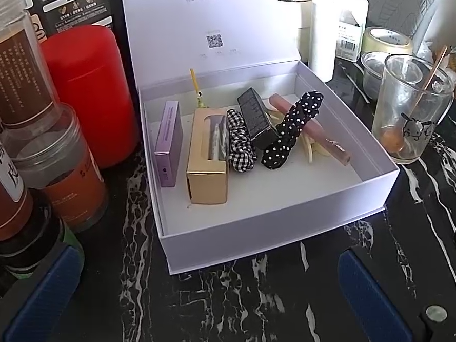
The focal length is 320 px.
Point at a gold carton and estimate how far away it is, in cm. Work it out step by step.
Location: (207, 160)
Opposite edges: (188, 156), (228, 156)
Apparent size = 228 − 188 = 40 px
Physical size ≈ 3.9 cm
Depth = focal length × physical size ÷ apparent size = 320 × 3.9 ÷ 40 = 31.2 cm
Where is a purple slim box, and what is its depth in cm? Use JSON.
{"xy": [169, 144], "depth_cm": 30.7}
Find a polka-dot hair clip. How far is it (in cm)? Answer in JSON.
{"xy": [292, 130], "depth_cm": 32.5}
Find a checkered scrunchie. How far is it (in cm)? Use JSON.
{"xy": [240, 148], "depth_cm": 32.4}
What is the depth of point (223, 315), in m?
0.231
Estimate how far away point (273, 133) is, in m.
0.314
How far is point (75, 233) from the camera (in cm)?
29.8
